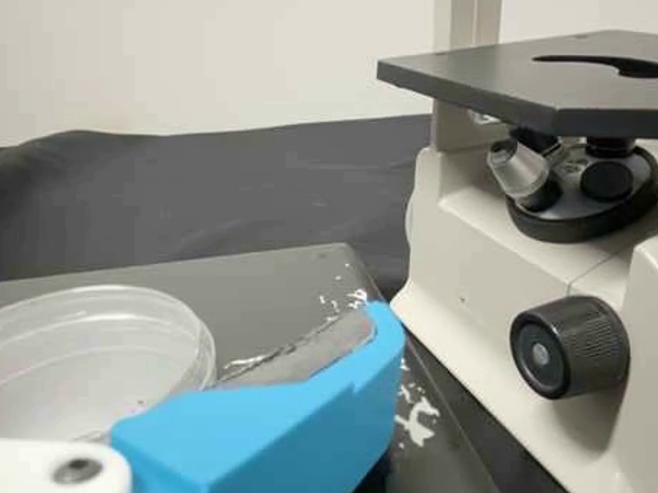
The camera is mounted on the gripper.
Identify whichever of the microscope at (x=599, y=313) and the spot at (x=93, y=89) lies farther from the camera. spot at (x=93, y=89)
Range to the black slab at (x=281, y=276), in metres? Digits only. 0.253
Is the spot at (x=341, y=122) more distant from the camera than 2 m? Nope
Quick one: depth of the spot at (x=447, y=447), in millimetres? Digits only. 154
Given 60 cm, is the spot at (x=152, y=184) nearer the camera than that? Nope
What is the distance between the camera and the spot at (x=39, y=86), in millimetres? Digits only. 1053
